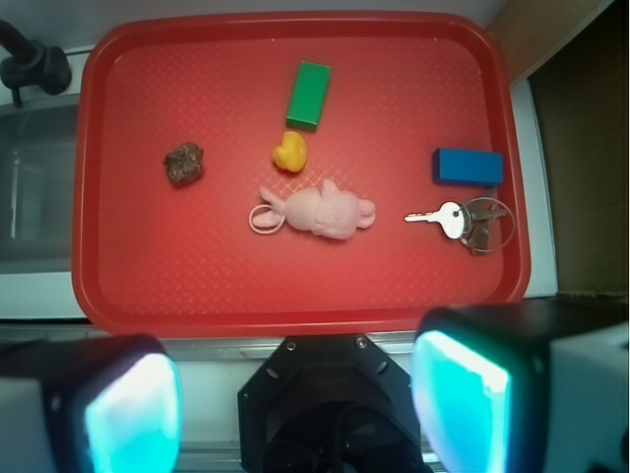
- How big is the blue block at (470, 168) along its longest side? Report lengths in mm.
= 65
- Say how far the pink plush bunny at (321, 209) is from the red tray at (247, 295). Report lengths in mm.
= 101
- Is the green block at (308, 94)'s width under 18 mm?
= No
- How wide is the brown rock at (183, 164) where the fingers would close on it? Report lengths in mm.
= 36
